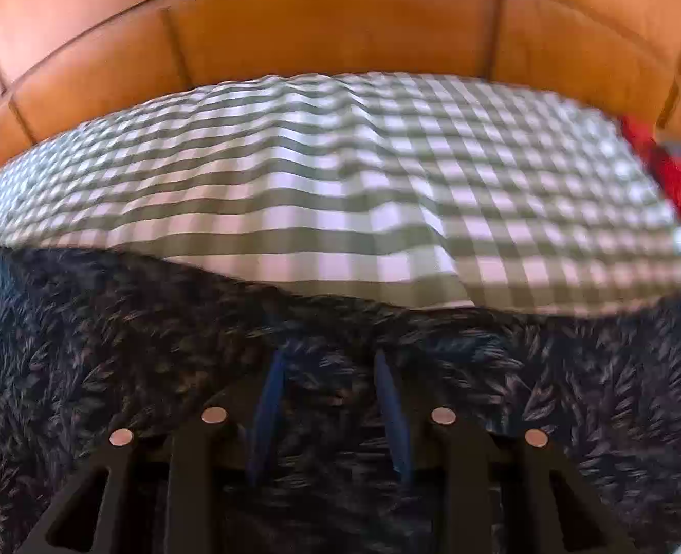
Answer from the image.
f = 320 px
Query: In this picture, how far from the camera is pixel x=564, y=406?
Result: 10.1 cm.
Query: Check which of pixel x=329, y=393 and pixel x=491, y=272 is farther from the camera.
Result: Pixel x=491, y=272.
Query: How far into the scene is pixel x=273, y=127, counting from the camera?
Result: 23.5 cm.
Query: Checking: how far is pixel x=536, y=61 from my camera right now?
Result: 27.5 cm.
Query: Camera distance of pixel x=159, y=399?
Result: 11.7 cm.
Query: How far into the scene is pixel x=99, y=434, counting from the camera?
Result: 10.5 cm.
